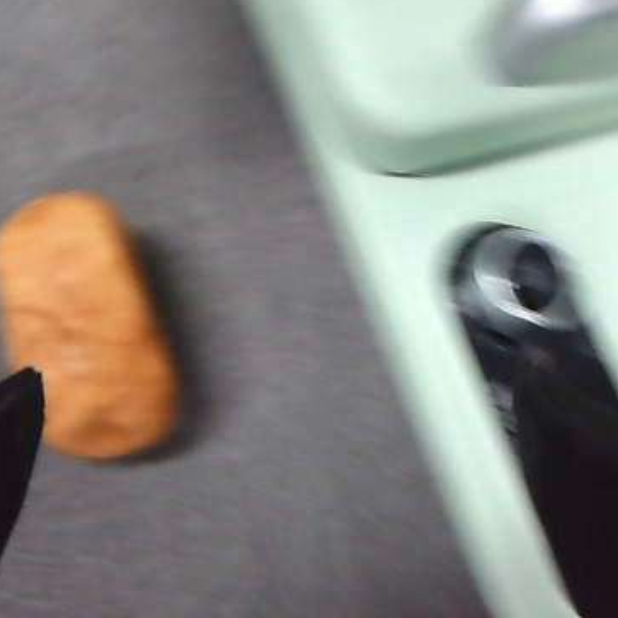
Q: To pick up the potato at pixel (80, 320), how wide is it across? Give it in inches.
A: 2.0in
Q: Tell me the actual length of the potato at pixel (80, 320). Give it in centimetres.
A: 9.7cm
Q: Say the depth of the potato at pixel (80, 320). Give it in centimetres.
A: 26.2cm
